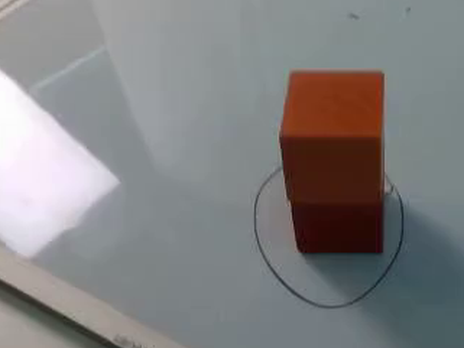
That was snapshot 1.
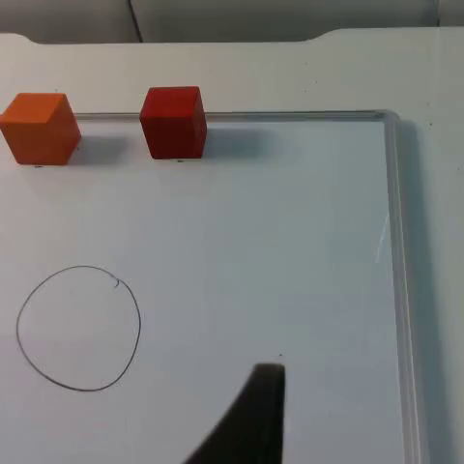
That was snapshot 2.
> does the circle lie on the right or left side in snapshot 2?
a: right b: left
b: left
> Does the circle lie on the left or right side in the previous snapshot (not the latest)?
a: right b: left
a: right
